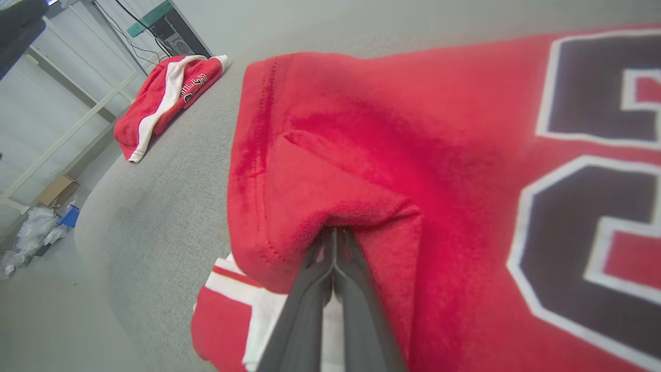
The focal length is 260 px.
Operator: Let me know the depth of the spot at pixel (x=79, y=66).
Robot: Roughly 171 centimeters from the viewpoint.
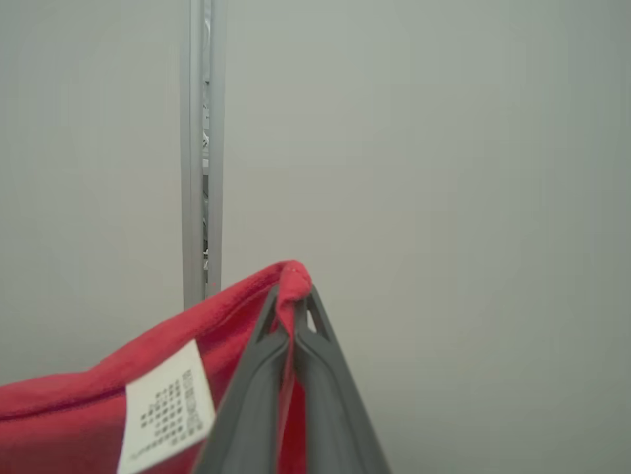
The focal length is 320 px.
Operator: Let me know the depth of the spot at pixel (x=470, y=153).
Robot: Roughly 54 centimeters from the viewpoint.
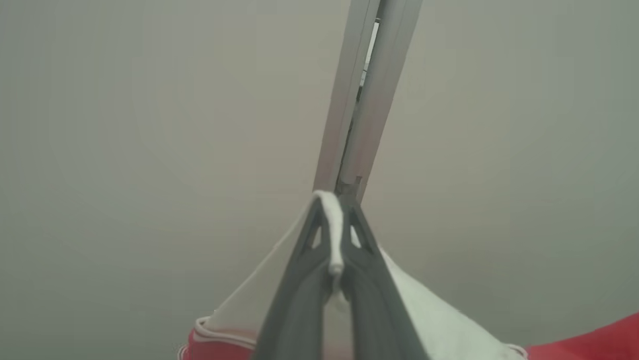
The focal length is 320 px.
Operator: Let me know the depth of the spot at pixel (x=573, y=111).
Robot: Roughly 46 centimeters from the viewpoint.
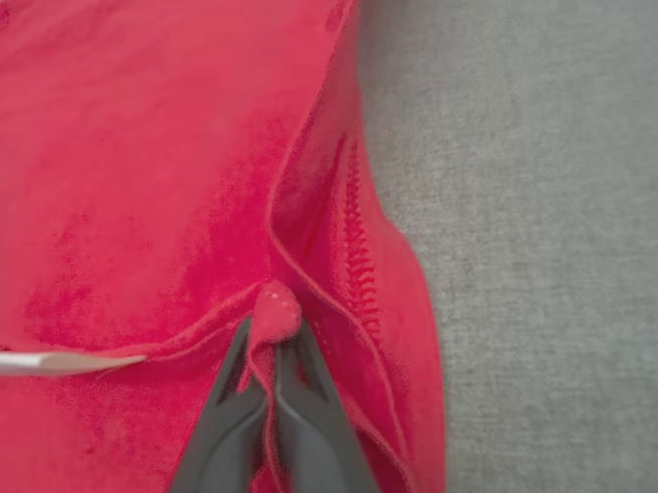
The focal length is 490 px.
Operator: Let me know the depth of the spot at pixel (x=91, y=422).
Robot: Roughly 11 centimeters from the viewpoint.
